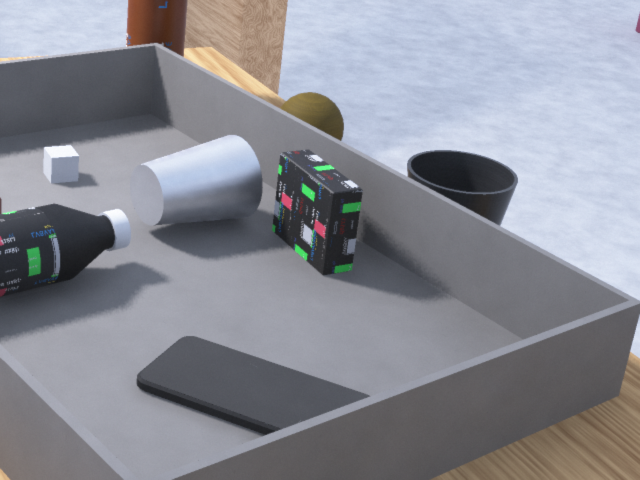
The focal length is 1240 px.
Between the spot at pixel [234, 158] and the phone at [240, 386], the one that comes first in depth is the phone at [240, 386].
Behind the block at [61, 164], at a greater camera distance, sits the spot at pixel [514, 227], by 157 centimeters.
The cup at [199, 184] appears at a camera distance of 99 centimeters.
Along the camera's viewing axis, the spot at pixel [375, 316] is 93 centimeters out.
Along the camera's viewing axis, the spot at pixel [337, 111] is 118 centimeters out.
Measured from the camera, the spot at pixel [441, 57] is 371 centimeters away.
